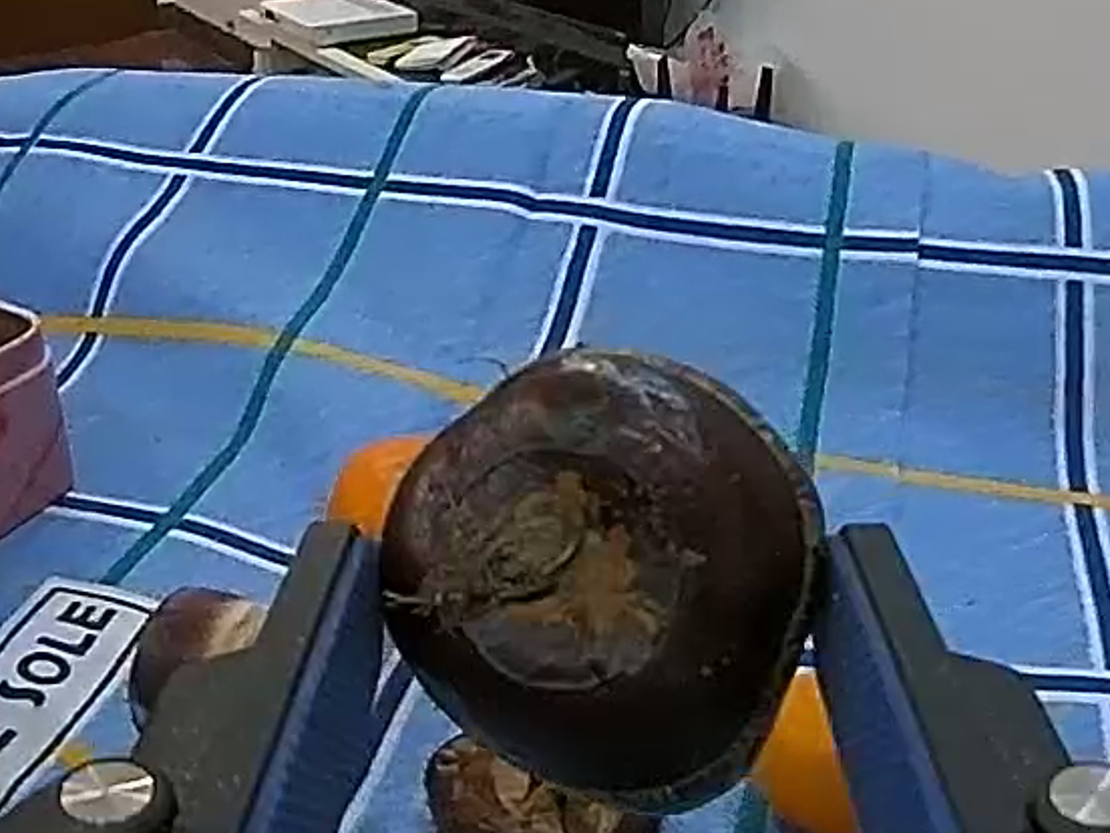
Q1. Taking image rows numbered from the bottom, is the row of the dark brown round fruit @ [602, 554] minus the row of the orange @ [793, 771] positive or negative?
A1. positive

Q2. Suppose a bug flipped the camera feed horizontally. Would the orange @ [793, 771] then show up to the right or left of the dark brown round fruit @ [602, 554]?
A2. left

Q3. Which way could the orange @ [793, 771] slide in the image and risk hitting the dark brown round fruit @ [602, 554], right or left?
A3. left

Q4. If the gripper traveled in a straight line from the camera to each object, which trip would be shorter, the dark brown round fruit @ [602, 554] or the orange @ [793, 771]?
A4. the dark brown round fruit

